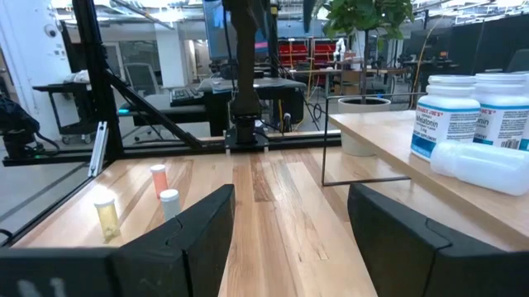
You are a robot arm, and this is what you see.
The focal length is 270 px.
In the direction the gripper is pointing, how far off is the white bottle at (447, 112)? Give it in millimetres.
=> approx. 144 mm
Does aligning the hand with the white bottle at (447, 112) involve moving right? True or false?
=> true
